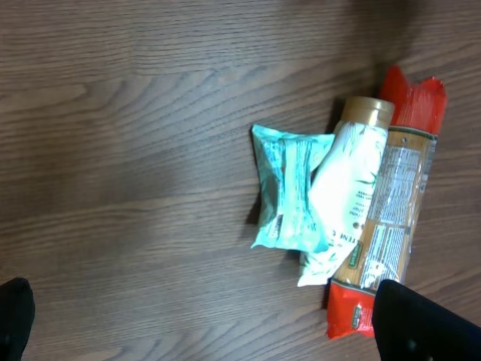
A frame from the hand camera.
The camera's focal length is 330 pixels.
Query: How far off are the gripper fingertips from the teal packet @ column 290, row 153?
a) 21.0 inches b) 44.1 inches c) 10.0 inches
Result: c)
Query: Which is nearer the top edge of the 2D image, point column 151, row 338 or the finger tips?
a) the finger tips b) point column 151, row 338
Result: a)
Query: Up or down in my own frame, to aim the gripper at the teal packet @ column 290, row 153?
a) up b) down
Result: b)
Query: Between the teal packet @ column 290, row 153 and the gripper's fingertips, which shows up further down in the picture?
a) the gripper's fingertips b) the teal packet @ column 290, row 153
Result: a)
